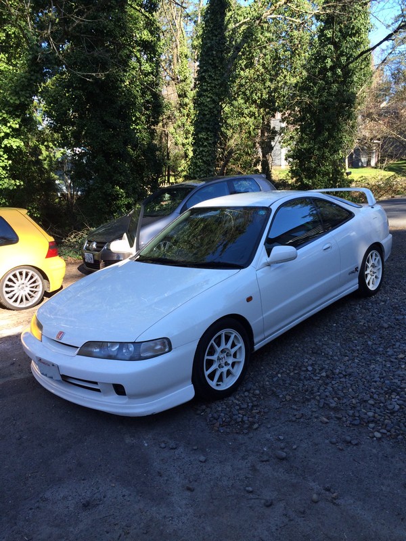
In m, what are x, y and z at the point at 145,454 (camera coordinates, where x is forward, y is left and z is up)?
(2.97, 0.40, -1.28)

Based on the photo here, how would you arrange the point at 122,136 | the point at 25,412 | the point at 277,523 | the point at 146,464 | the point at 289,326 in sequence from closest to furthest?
the point at 277,523
the point at 146,464
the point at 25,412
the point at 289,326
the point at 122,136

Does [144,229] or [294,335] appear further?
[144,229]

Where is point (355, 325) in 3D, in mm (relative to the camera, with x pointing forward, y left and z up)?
(4719, -1685, -609)

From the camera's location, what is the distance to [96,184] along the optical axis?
12375 mm

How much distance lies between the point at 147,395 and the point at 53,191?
44.3 ft

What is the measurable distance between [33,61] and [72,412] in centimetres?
910

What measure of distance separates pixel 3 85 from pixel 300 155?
12.6 meters

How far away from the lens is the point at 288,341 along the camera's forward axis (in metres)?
4.52

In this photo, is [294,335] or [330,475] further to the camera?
[294,335]

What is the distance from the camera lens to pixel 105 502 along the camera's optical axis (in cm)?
256

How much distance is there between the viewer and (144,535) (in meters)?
2.30

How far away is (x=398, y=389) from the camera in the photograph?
3467 mm

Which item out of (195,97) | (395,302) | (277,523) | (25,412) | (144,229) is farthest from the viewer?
(195,97)

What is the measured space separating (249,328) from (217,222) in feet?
4.21

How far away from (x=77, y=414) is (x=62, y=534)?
3.98 feet

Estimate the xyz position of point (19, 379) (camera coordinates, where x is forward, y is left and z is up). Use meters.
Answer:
(4.15, 1.79, -1.06)

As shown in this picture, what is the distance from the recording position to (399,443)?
2877mm

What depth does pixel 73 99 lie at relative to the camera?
11719 mm

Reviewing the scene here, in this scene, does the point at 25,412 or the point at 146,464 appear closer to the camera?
the point at 146,464

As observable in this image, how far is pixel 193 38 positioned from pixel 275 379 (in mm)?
21746

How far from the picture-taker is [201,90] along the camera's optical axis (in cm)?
1446

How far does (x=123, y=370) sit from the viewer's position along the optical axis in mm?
2994
